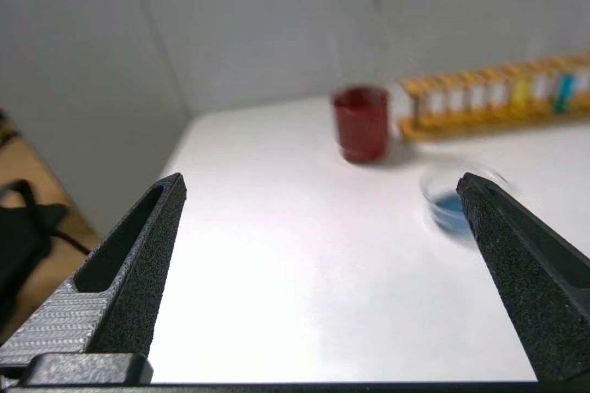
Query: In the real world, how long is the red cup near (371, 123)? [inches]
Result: around 4.4 inches
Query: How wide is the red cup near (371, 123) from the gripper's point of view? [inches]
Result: around 2.7 inches
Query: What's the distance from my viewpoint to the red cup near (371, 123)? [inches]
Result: around 18.2 inches
